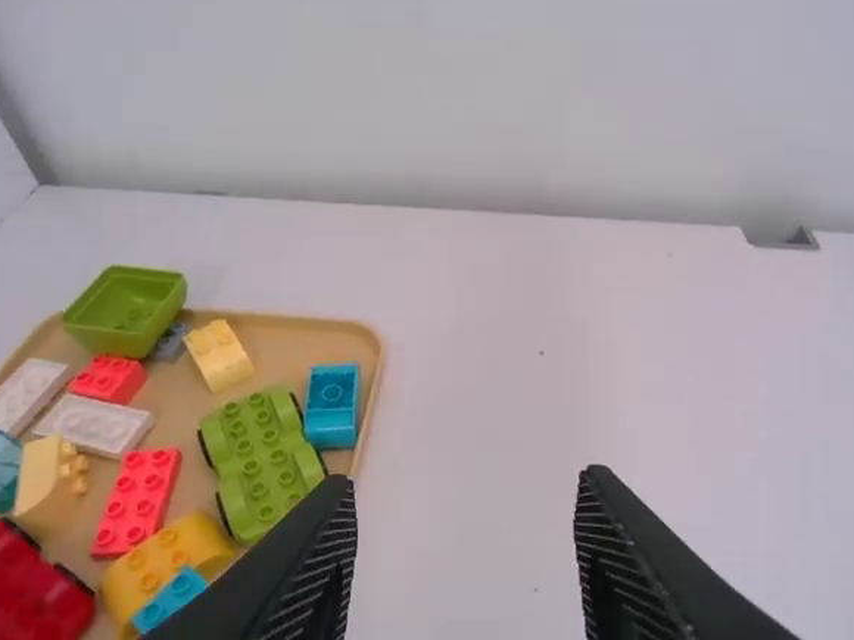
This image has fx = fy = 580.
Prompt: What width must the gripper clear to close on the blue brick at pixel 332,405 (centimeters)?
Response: 3.3 centimeters

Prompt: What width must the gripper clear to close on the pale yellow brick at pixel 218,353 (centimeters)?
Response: 3.2 centimeters

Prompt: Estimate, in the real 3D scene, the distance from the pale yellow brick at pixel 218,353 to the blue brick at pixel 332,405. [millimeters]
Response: 98 millimeters

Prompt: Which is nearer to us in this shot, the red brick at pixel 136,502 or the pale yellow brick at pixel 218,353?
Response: the red brick

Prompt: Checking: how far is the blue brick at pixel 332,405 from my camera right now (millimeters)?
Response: 369 millimeters

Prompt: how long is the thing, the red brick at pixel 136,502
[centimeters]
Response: 6.1 centimeters

